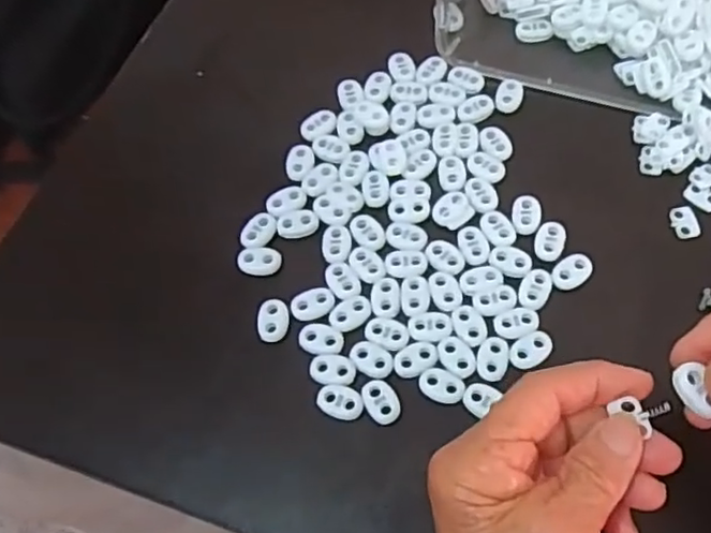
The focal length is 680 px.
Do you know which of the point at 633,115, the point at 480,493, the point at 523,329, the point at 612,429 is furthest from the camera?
the point at 633,115

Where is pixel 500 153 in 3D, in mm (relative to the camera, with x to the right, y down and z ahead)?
(83, -63, 382)

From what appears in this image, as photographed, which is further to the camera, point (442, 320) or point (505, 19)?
point (505, 19)

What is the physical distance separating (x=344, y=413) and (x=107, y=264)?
0.160 meters

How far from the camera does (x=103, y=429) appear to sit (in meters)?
0.338

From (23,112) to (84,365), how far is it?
41.9cm

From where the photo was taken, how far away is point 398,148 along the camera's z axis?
0.386 meters

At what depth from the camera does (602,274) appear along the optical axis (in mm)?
343

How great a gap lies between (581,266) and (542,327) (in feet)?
0.133

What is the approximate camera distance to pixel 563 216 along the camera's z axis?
0.360 meters

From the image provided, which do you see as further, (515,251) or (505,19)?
(505,19)

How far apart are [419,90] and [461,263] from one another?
11.9 centimetres

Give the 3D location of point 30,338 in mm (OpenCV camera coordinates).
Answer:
(-161, 37, 360)

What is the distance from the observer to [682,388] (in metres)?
0.241

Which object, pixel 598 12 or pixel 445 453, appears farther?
pixel 598 12

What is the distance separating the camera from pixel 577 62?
40.9 centimetres

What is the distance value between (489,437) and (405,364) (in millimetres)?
110

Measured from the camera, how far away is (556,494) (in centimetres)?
21.8

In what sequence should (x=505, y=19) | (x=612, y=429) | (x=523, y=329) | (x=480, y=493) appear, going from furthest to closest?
(x=505, y=19)
(x=523, y=329)
(x=612, y=429)
(x=480, y=493)

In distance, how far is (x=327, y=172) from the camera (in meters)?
0.391

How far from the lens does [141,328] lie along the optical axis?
14.73 inches

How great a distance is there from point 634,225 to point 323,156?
0.177 meters

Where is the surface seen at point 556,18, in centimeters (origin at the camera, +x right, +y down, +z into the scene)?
(12.2, -14.8, 40.8)
